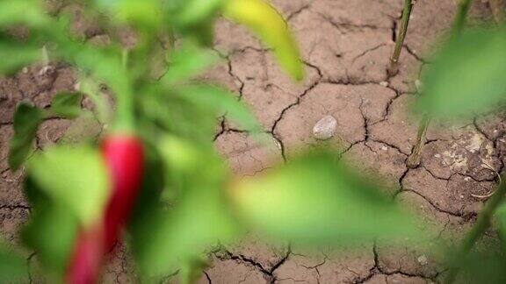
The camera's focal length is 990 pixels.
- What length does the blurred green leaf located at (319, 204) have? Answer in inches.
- 3.3 in
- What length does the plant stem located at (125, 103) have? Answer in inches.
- 1.9 in
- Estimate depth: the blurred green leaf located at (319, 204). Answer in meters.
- 0.450 m
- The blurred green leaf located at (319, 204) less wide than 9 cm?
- yes
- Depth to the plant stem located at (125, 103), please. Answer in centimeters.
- 60.4 cm
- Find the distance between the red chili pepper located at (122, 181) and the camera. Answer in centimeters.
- 54.0 cm
